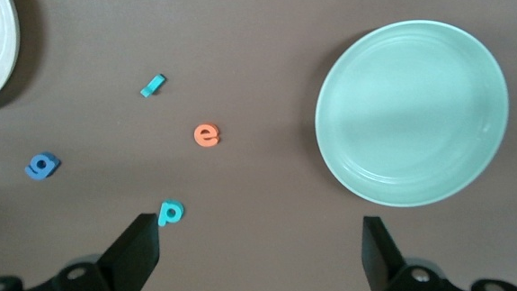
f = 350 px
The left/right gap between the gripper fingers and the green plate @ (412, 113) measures 0.149 metres to the right.
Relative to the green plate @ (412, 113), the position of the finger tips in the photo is lower.
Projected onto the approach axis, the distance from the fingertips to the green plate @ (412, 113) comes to 0.214 metres.
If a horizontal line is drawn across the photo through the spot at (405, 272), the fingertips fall above it.
